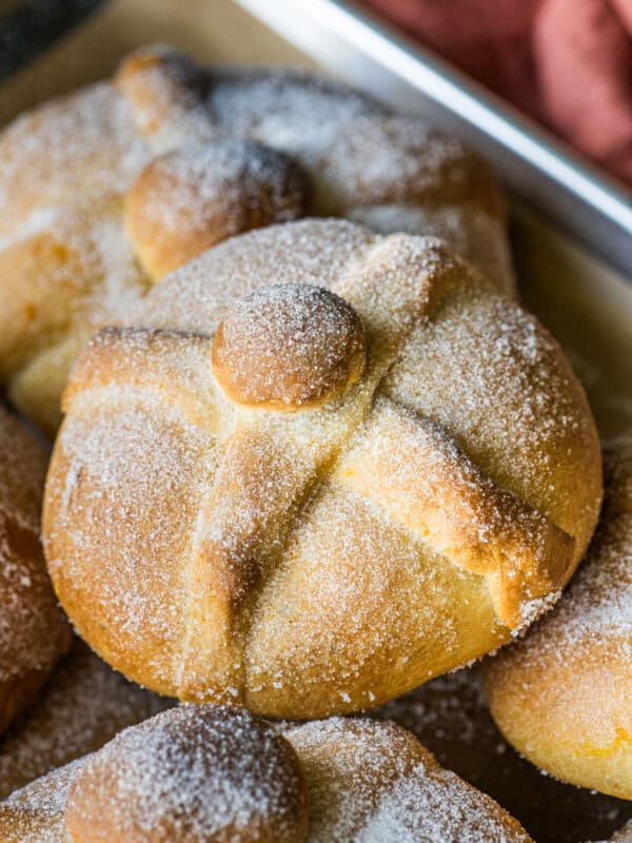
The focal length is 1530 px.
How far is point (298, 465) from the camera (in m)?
0.283
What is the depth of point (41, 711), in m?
0.330
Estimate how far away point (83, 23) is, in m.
0.444
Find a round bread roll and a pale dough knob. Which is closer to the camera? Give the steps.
Round bread roll: at (318, 477), depth ~ 28.5 cm
Pale dough knob: at (210, 199), depth ~ 34.0 cm
Depths: 28.5 < 34.0
Closer: round bread roll
